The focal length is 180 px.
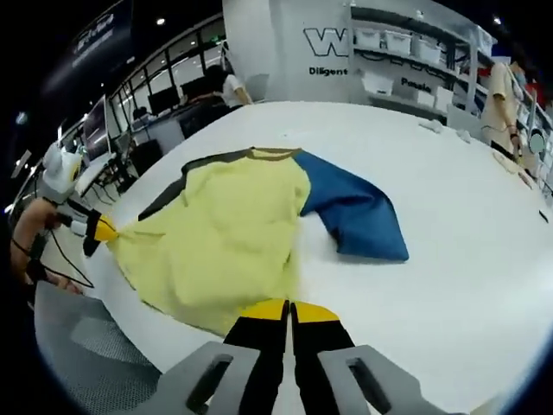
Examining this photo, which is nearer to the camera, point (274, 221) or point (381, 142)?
point (274, 221)

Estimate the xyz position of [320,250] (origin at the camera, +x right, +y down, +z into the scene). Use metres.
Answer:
(0.045, 0.044, 0.233)

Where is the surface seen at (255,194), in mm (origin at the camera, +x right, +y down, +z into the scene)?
(-54, -39, 309)

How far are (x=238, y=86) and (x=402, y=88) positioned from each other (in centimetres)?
211.0

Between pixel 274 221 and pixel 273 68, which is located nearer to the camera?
pixel 274 221

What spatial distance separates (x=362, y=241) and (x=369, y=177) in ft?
0.599

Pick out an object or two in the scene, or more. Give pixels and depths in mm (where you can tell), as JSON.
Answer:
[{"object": "garment", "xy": [216, 242], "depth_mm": 234}, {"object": "blue sleeve", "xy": [354, 213], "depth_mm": 261}, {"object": "person", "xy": [501, 96]}, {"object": "white table", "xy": [466, 234]}]

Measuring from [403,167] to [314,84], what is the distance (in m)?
2.417

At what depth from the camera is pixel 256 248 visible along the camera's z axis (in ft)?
0.720

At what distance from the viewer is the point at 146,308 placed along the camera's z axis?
18.1cm

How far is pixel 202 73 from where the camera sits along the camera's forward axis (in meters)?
2.454

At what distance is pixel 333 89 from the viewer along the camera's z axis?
201.1 centimetres

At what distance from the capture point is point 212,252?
221 millimetres

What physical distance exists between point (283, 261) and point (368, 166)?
0.287 meters

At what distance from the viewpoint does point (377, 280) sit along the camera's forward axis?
19.2 centimetres

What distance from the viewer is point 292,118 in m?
0.643

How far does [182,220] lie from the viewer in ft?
0.895

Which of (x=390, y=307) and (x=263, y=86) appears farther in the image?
(x=263, y=86)
